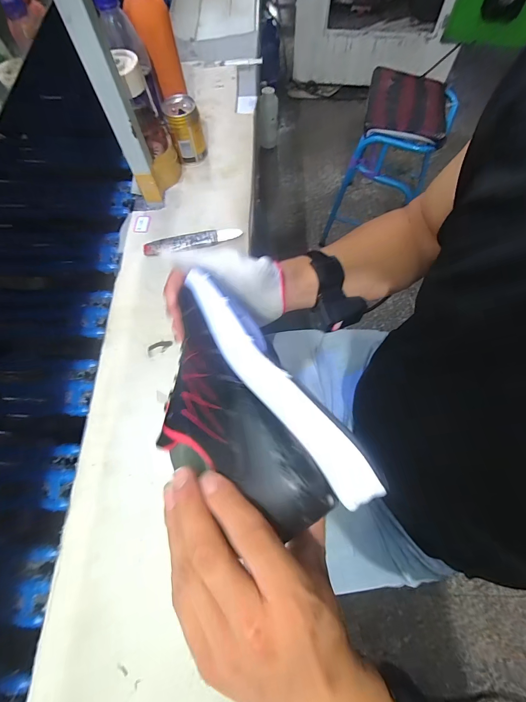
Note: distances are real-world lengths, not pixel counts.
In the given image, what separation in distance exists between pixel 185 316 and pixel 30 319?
1.529 feet

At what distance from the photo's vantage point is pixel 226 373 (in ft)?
0.756

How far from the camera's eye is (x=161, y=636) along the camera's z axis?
0.365 meters

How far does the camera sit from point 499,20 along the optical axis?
54.55 inches

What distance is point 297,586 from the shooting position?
0.174m

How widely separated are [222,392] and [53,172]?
67.8 cm

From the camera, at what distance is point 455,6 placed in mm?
1362

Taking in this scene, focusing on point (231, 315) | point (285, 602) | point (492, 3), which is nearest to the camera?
point (285, 602)

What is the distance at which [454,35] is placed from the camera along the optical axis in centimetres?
144.1

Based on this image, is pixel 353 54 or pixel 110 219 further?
pixel 353 54

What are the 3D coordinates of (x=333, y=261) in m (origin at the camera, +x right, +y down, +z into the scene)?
(0.086, -0.109, 0.394)

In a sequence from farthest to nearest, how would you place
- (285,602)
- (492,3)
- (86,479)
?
(492,3) > (86,479) > (285,602)

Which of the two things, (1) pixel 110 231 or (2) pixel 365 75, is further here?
(2) pixel 365 75

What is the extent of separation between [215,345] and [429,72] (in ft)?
6.976

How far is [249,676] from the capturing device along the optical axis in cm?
17.4

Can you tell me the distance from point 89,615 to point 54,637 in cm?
4.1

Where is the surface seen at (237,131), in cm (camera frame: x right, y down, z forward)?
(-5.3, -45.0, 66.6)

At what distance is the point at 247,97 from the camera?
70.1 centimetres

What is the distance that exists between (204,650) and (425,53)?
2.234m

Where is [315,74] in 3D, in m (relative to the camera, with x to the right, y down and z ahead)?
(0.263, -1.387, 1.624)

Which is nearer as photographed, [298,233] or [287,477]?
[287,477]

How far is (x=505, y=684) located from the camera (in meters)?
0.881

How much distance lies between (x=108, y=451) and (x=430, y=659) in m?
1.085
